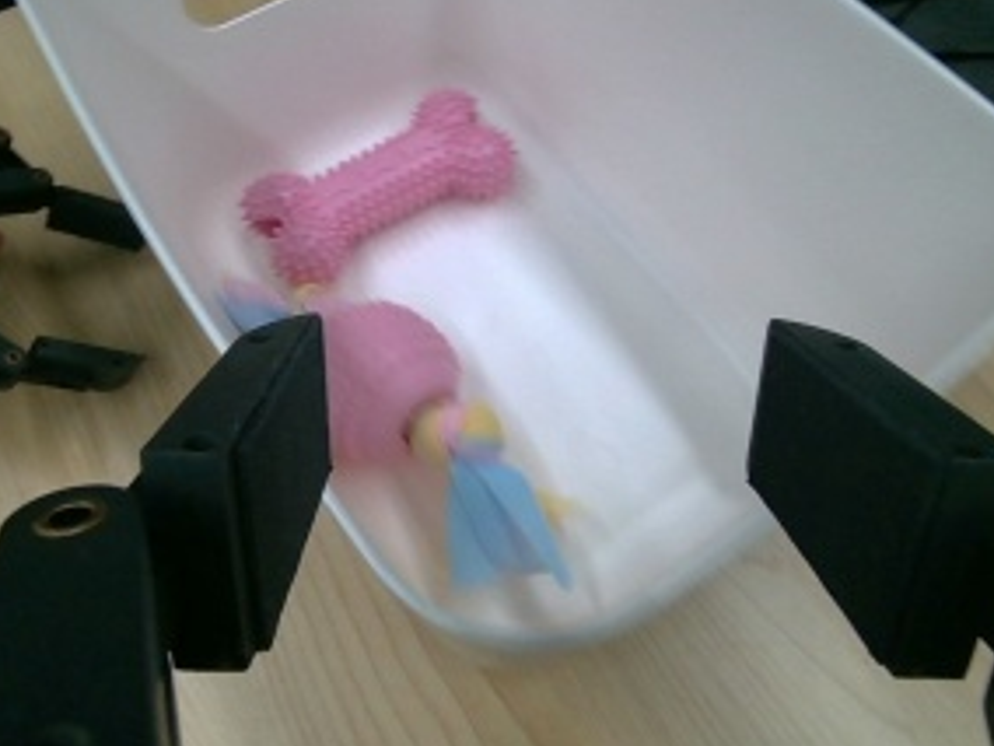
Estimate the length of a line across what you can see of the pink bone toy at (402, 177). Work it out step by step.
Real span ≈ 11.2 cm
Endpoints: (268, 245), (500, 129)
Span in pixels = √((500 − 268)² + (245 − 129)²) = 259 px
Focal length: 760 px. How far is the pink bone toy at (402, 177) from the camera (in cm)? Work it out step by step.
Depth = focal length × real span / span in pixels = 760 × 11.2 / 259 = 32.9 cm
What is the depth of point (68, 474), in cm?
30.2
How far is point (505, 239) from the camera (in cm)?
33.8
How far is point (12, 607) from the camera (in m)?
0.055
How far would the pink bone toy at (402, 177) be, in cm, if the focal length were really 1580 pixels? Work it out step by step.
Depth = focal length × real span / span in pixels = 1580 × 11.2 / 259 = 68.3 cm
